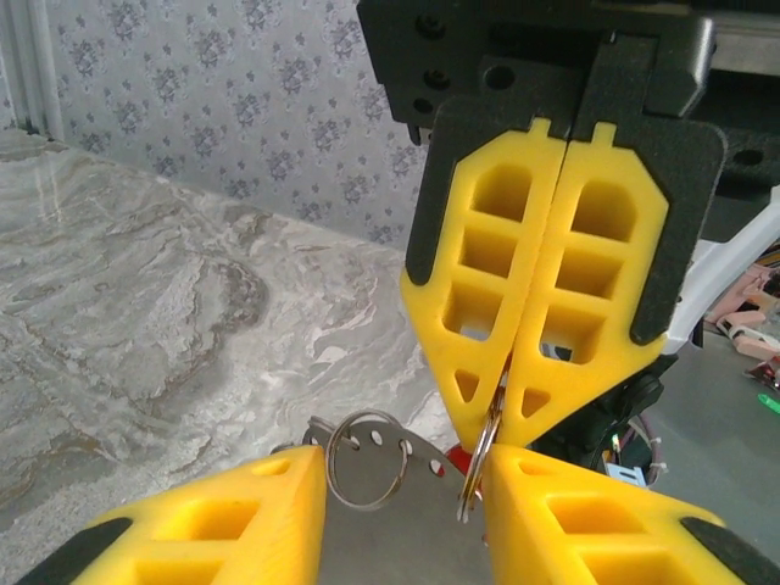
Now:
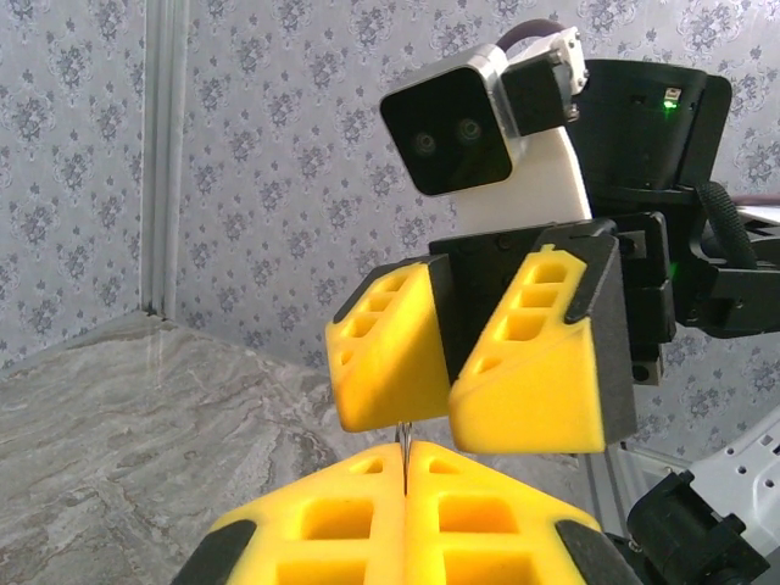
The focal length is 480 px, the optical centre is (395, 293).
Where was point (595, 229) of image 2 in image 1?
moved
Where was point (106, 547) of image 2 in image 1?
[14, 380]
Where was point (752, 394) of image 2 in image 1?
hidden
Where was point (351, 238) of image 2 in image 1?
[273, 43]
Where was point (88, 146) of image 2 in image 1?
out of view
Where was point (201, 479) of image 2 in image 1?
[118, 311]
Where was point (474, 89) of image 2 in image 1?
moved
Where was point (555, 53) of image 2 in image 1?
moved
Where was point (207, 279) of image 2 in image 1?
[98, 91]
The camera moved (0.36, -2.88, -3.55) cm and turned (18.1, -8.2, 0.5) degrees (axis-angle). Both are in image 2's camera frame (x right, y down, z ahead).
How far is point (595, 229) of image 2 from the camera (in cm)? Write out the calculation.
In image 1: it moved, so can't triangulate
Depth ≈ 14.7 cm
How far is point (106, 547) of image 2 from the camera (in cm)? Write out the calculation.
In image 1: (14, 380)
Lens distortion: small
Without the rotation = (14, 380) rotated by (-18.1, 8.2, -0.5) degrees = (83, 537)
Disparity in x = 83 - 106 = -23 px
Pixels from centre = 83 - 395 = -312 px
Depth = (focal length · move right - pixels from centre · move ahead) / disparity = (480 · 0.36 - (-312) · (-3.55)) / (-23) = (172.8 - 1107.6) / (-23) = -934.8 / (-23) = 40.6 cm
